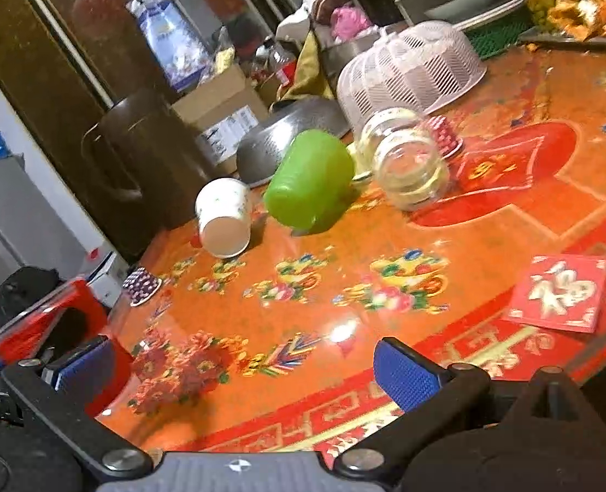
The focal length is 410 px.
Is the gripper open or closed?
It is open.

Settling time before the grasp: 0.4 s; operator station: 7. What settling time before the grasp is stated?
The stated settling time before the grasp is 0.4 s.

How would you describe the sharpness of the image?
Somewhat soft and grainy.

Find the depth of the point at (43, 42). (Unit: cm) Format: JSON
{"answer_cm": 101.7}

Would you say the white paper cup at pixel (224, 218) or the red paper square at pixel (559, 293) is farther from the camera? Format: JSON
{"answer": "white paper cup"}

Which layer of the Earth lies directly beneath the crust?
The mantle.

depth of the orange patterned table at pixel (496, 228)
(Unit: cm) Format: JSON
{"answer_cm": 23.5}

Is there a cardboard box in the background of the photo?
Yes, there is.

